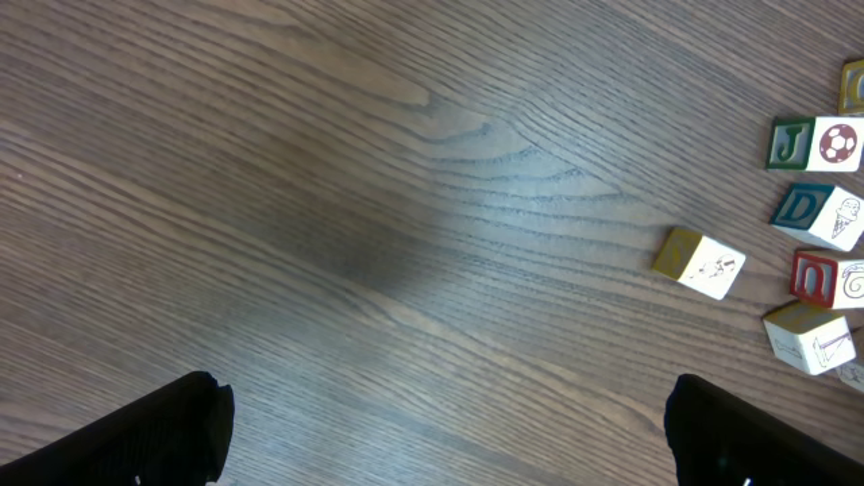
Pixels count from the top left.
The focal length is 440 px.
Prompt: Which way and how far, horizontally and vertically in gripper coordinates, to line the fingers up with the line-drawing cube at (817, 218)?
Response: right 9 in and down 1 in

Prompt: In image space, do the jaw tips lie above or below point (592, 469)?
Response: above

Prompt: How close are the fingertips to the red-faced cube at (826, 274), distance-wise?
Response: about 12 in

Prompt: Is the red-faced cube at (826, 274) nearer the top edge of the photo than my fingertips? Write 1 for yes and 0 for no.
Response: 1

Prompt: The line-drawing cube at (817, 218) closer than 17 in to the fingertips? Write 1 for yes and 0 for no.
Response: 1

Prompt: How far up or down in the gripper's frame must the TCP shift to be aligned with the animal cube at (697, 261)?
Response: down 2 in

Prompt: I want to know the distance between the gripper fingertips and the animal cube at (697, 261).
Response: about 9 in

